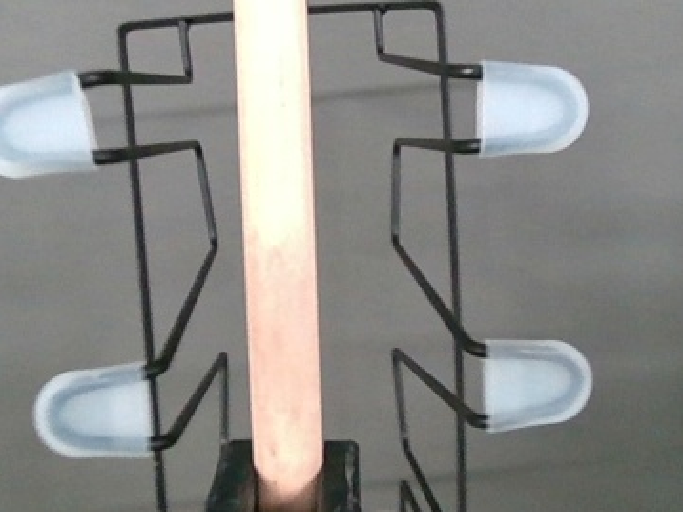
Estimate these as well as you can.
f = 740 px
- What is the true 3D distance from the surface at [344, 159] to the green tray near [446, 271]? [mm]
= No green tray visible.
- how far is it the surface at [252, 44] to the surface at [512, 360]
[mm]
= 88
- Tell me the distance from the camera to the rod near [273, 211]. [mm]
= 134
